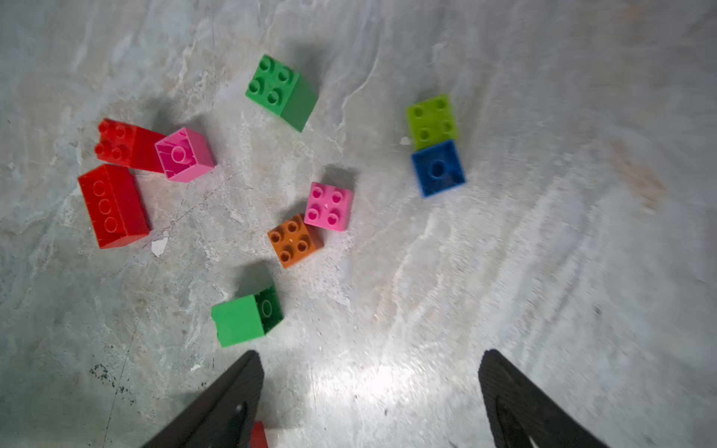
After rotating the image 180 degrees, would the lime square brick near (433,119) be shown lower than the orange four-stud brick near (292,240)?
Answer: yes
If the gripper swept sideways toward the lime square brick near (433,119), which of its sides, right or left, would the gripper reach last, as seen from the camera?
Answer: right
The arm sets a ruler down so it separates the orange four-stud brick near (292,240) from the blue square brick near (438,169). Which side of the ruler is the orange four-stud brick near (292,240) on in the image, right or left?
Answer: left
Taking the top-left corner as the origin, which would have the minimum y pixel coordinate, the pink four-stud brick near (329,206) or the lime square brick near (433,119)?
Answer: the lime square brick
Gripper's trailing side when heading for the orange four-stud brick near (292,240), camera view: left or right?
Answer: right
To guard the blue square brick near (438,169) against a sideways collision with the pink four-stud brick near (329,206), on which side of the blue square brick near (438,169) should a bumper go, right or left?
Answer: left
